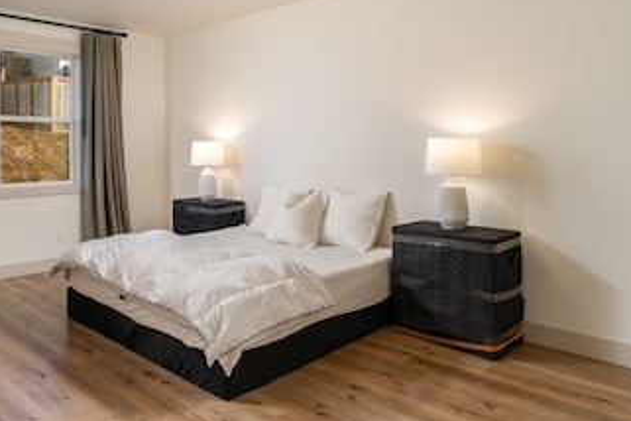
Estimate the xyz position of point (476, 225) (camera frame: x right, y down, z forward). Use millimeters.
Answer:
(1069, 64, 3739)

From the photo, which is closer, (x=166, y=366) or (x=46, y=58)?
(x=166, y=366)

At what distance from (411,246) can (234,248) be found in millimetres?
1258

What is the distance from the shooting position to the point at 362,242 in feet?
13.2

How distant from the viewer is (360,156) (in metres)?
4.28

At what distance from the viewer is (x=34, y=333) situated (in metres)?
3.39

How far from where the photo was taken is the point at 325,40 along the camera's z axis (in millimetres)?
4369

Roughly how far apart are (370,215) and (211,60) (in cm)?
260

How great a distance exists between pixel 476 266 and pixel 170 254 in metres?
1.91

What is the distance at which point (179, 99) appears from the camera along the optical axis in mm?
5720

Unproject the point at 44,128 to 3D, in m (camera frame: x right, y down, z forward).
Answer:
(-2.87, -0.86, 4.93)

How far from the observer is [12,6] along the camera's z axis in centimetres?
420

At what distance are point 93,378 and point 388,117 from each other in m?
2.76

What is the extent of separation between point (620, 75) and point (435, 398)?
2.11 meters

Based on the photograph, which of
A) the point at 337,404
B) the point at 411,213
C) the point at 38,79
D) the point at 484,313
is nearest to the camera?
the point at 337,404

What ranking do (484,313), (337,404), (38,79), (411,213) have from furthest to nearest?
(38,79) > (411,213) > (484,313) > (337,404)

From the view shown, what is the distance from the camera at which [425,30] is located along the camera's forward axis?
3796 mm

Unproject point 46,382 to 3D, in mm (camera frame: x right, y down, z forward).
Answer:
(-1488, 925, 2746)

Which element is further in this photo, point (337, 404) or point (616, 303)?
point (616, 303)

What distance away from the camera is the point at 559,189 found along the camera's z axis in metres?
3.41

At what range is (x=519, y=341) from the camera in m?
3.59

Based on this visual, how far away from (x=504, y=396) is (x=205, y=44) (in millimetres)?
4282

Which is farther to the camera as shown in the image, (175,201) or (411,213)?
(175,201)
